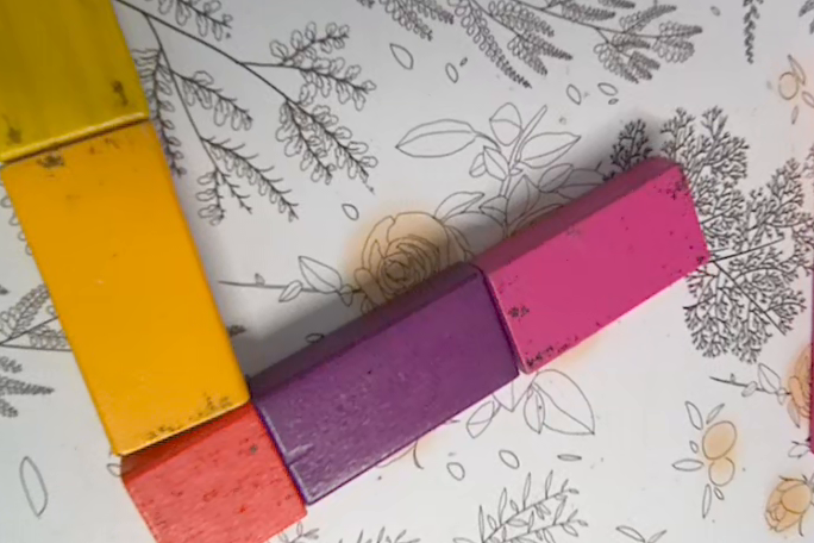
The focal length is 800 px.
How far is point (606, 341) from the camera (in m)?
0.227
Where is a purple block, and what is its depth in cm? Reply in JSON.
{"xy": [386, 382], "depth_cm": 18.9}
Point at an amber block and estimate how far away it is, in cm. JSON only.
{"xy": [125, 288], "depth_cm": 16.3}
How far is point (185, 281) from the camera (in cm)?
16.7
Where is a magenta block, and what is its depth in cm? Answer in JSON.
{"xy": [593, 263], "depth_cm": 20.5}
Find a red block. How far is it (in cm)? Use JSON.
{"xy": [214, 492], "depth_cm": 17.7}
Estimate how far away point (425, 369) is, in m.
0.192
